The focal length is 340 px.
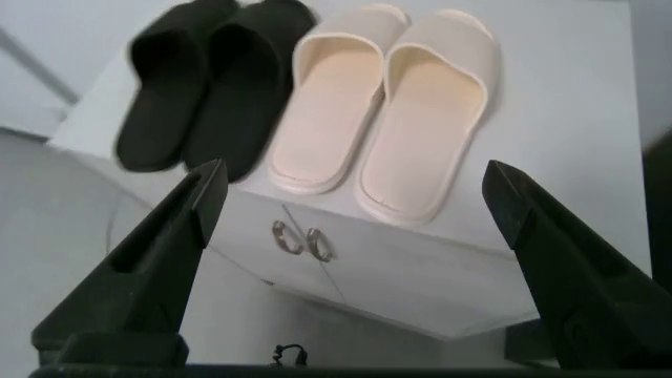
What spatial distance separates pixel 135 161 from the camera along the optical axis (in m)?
0.38

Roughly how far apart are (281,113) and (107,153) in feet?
0.70

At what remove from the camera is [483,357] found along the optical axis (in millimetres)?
873

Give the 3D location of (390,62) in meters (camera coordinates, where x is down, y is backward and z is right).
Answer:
(-0.133, -0.365, 0.059)

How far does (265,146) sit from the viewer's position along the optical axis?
0.38 meters

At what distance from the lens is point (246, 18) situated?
0.41m

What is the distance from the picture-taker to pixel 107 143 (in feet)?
1.34

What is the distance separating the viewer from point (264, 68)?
16.27 inches

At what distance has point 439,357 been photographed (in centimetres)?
91.0

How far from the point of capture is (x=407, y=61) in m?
0.39

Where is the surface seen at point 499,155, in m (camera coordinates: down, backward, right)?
(-0.031, -0.330, 0.159)

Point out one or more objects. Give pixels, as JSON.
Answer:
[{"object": "handles", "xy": [280, 236]}]
